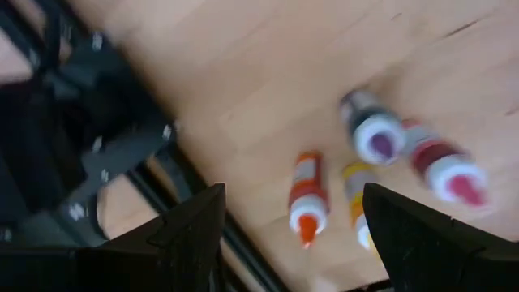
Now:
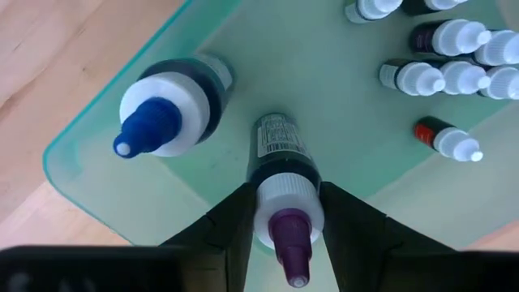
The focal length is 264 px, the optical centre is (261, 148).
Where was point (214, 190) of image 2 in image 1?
out of view
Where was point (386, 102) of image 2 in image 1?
out of view
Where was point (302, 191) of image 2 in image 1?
moved
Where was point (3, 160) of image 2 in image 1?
out of view
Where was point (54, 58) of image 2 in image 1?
out of view
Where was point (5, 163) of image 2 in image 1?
out of view
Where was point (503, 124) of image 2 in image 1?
out of view
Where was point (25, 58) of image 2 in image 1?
out of view
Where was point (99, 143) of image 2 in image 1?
out of view
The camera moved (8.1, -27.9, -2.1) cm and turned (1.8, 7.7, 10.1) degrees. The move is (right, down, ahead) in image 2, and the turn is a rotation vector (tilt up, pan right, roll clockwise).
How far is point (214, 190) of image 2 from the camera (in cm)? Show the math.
Match in image 1: out of view, so can't triangulate
Depth by eye ≈ 20.8 cm
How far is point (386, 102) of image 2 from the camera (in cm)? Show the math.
Match in image 1: out of view, so can't triangulate
Depth by eye ≈ 18.7 cm
